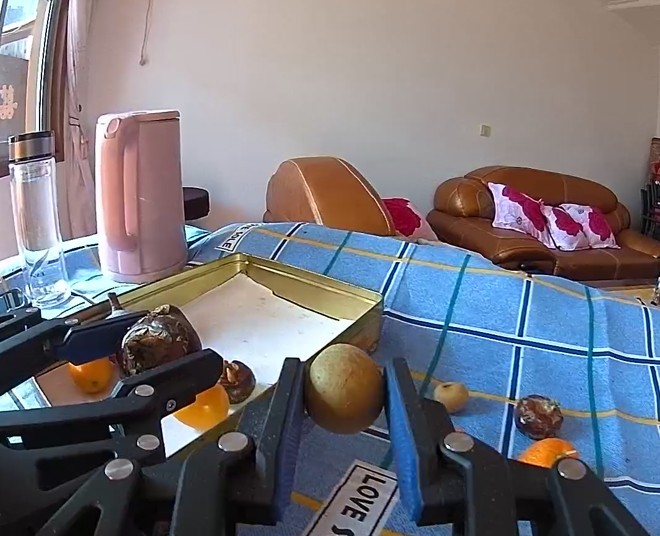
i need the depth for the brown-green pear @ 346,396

4.2 inches.

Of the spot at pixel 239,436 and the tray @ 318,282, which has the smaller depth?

The spot at pixel 239,436.

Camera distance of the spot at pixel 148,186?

17.5 inches.

